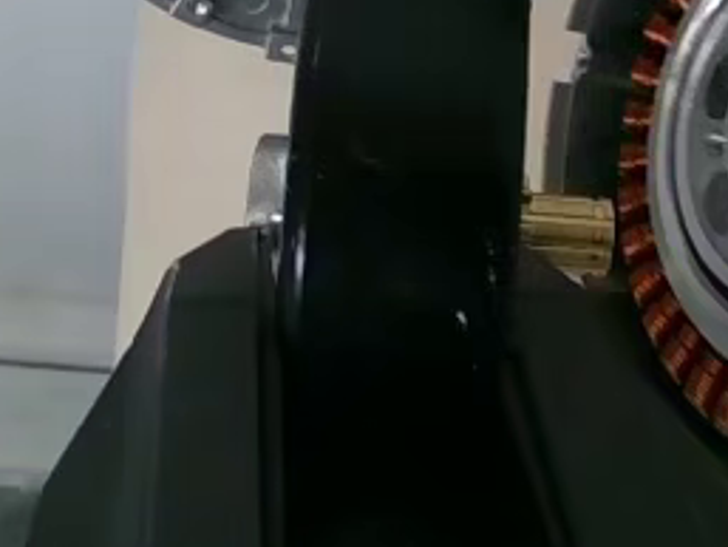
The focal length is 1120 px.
Prompt: How far from point (457, 117) is the small brass stub at (565, 225) in mm? Just the number.
Response: 38

Prompt: Find the distance between point (650, 182) and the camera. I need it in mm. Just the number.
Response: 162

Prompt: If I drew a straight line from point (664, 69) to point (650, 182), how long would it be in mm? Just the number.
Response: 16

Prompt: How far into the scene is point (211, 4), counting from the camera in mm? Just the number.
Response: 164

Prompt: hey which is further back, point (191, 398) or the small brass stub at (565, 225)
Response: small brass stub at (565, 225)

Prompt: Can you tell how far point (491, 60) is from the camera in mm? Just the number.
Response: 73

